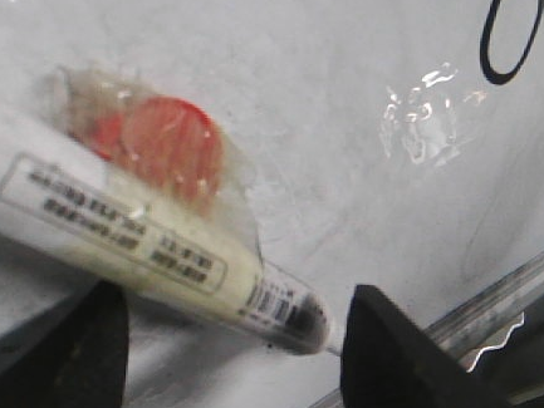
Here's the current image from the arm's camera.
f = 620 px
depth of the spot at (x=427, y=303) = 22.4 cm
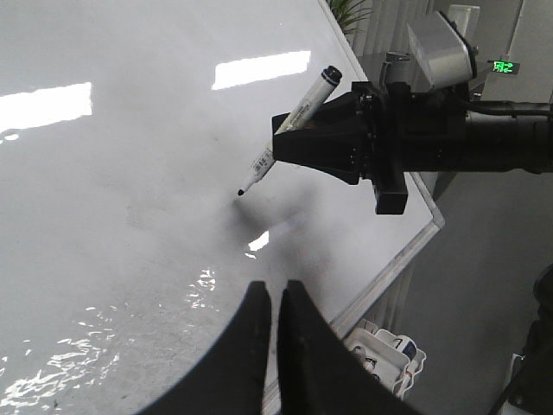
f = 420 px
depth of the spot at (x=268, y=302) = 10.0 cm
